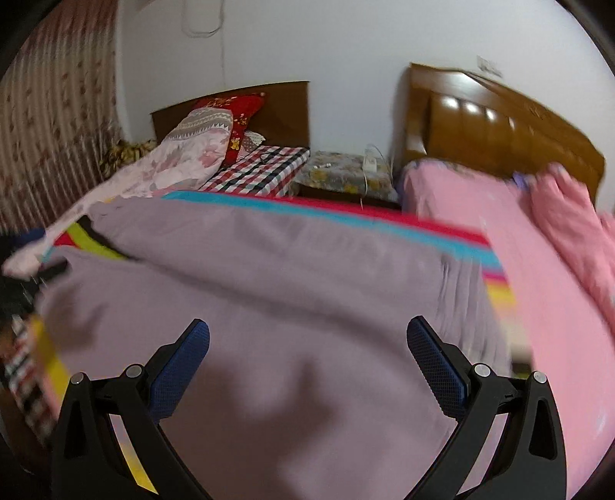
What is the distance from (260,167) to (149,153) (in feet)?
2.823

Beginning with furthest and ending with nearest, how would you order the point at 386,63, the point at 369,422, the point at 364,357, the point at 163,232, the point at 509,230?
1. the point at 386,63
2. the point at 509,230
3. the point at 163,232
4. the point at 364,357
5. the point at 369,422

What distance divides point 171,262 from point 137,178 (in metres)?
1.272

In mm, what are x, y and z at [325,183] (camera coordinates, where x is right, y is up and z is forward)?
(81, 363, 1182)

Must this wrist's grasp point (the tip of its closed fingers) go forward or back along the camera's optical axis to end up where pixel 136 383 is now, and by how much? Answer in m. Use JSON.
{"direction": "back", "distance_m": 0.076}

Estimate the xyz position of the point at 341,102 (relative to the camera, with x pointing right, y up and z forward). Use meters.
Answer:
(0.200, 0.953, 1.262)

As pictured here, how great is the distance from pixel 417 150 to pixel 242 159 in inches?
40.40

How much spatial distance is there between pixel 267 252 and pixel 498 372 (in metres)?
0.347

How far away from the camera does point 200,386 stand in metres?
0.193

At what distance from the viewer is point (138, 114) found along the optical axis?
1.581 m

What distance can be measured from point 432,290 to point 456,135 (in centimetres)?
122.4

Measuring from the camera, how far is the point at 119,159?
4.630ft

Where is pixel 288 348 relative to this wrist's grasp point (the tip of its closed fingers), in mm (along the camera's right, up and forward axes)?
(-23, -59, 101)

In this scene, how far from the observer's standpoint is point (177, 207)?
0.471 m

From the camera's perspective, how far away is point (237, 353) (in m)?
0.224

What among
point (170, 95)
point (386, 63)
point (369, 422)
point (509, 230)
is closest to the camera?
point (369, 422)

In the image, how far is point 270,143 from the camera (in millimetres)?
1523

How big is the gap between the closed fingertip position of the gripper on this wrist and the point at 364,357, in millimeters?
123

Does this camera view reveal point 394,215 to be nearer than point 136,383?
No

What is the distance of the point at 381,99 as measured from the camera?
118.6 centimetres

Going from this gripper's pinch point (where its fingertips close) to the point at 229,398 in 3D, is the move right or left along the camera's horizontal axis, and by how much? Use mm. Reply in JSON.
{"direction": "left", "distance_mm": 76}

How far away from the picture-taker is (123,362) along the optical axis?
19.9 cm

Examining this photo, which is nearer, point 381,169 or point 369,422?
point 369,422

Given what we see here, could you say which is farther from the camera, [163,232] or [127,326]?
[163,232]

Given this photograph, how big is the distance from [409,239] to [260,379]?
320 millimetres

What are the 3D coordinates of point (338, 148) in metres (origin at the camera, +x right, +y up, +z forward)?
(0.191, 0.705, 1.463)

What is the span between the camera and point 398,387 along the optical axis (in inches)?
7.42
